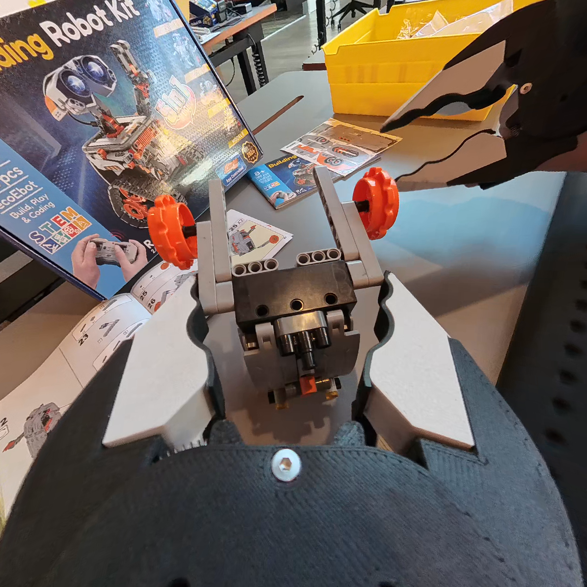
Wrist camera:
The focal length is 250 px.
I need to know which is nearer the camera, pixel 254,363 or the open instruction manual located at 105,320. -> pixel 254,363
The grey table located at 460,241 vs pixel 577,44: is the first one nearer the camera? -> no
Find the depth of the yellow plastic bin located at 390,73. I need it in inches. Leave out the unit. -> 15.5
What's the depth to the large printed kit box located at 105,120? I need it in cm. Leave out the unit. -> 26.6
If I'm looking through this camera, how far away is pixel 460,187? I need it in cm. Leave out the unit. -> 31.2
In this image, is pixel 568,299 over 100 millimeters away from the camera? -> yes
